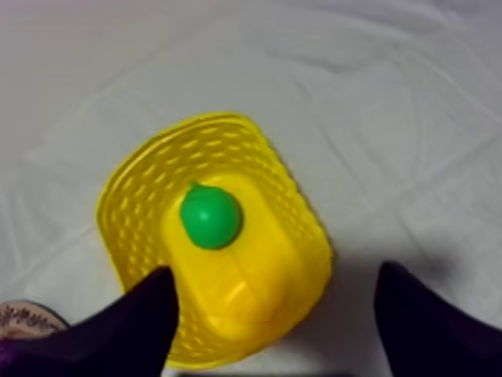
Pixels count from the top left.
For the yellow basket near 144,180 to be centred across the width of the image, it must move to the right.
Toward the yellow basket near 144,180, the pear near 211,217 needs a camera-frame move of 2.8 inches left, 1.4 inches up and 0.1 inches back.
